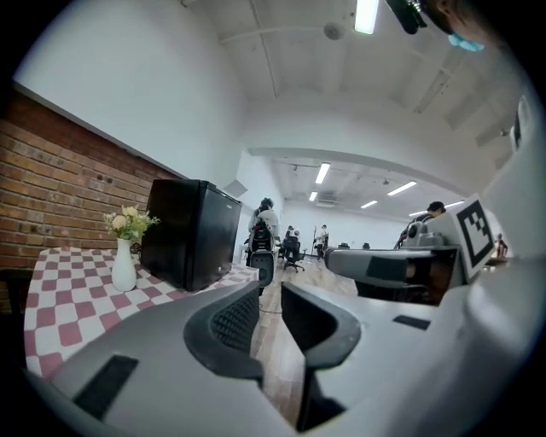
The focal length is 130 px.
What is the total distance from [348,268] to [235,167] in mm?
1647

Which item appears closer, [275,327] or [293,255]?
[275,327]

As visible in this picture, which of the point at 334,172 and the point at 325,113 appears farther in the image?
the point at 334,172

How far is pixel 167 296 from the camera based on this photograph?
0.38 m

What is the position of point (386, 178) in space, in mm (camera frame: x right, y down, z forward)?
(3663, -1275, 3276)

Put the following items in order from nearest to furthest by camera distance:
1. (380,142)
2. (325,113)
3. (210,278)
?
(210,278), (380,142), (325,113)

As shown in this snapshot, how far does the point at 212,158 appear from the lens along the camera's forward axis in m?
1.32

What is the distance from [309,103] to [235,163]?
1.47m

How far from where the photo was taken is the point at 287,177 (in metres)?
4.47

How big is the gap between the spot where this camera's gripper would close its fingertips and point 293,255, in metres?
3.79

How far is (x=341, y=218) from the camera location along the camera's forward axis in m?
5.09

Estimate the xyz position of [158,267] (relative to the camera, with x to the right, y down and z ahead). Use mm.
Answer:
(-554, 240, 480)

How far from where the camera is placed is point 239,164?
4.953 ft

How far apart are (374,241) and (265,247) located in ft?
17.97

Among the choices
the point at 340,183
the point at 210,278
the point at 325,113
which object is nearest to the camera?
the point at 210,278

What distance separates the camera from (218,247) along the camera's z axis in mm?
647

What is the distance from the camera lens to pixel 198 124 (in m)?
0.99

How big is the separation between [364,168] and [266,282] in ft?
12.57

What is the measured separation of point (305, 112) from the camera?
5.051 ft

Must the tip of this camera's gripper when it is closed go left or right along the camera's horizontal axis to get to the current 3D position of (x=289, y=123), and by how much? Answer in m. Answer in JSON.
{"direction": "right", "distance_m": 0.233}

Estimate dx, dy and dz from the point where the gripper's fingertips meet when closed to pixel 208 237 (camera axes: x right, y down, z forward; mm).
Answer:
(-301, 36, 441)

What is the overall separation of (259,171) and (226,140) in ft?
4.63

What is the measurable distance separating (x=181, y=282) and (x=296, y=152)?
1.81 m

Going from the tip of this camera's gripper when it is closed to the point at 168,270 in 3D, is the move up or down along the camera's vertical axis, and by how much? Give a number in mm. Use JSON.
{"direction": "down", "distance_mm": 183}

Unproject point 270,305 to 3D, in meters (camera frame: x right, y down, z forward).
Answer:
(-0.028, 1.391, 1.807)

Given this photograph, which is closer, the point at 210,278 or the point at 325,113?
the point at 210,278

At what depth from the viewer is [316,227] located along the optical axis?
17.342ft
